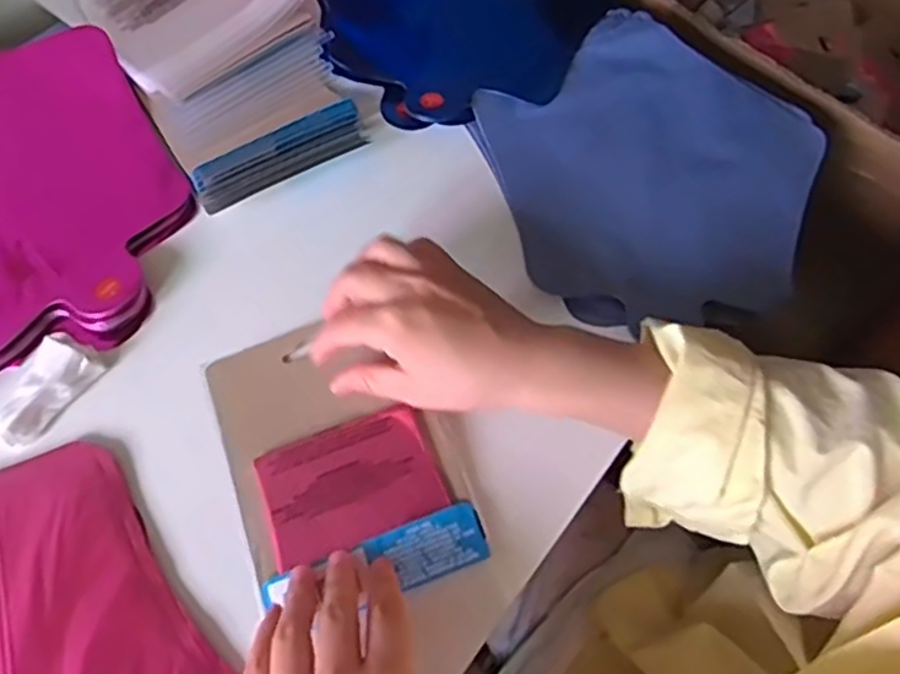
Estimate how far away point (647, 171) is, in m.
0.510
